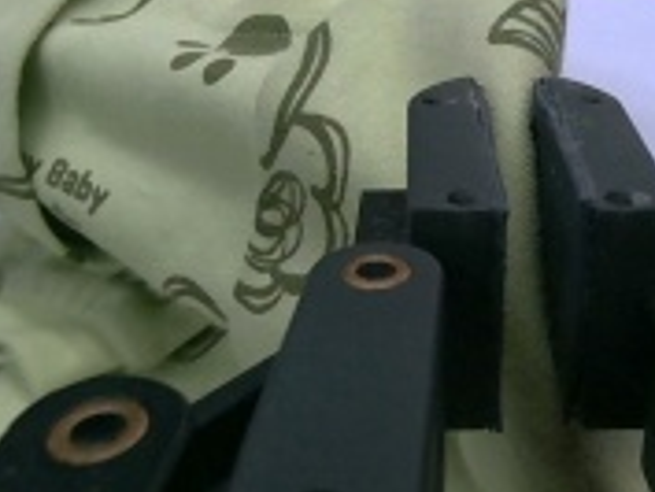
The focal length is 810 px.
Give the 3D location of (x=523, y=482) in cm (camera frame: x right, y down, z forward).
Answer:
(2.3, 2.8, 9.4)

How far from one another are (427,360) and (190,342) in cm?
18.4

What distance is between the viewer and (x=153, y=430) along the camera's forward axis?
62 mm

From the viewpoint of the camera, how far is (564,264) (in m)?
0.084

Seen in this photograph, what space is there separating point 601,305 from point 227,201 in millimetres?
87

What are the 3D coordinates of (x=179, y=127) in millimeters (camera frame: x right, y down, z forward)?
(-28, -23, 160)

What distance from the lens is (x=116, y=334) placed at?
0.789 ft

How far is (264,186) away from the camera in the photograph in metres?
0.138

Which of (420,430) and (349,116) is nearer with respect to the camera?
(420,430)

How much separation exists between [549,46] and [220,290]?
7.7 centimetres

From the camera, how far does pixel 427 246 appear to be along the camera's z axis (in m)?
0.079

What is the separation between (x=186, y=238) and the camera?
0.531ft

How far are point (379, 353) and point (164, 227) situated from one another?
11.2 cm

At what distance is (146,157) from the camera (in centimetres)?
17.6

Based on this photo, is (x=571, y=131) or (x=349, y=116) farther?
(x=349, y=116)

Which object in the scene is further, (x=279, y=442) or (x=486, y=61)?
(x=486, y=61)

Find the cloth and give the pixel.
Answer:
(223, 38)

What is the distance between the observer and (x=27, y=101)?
19.8 cm
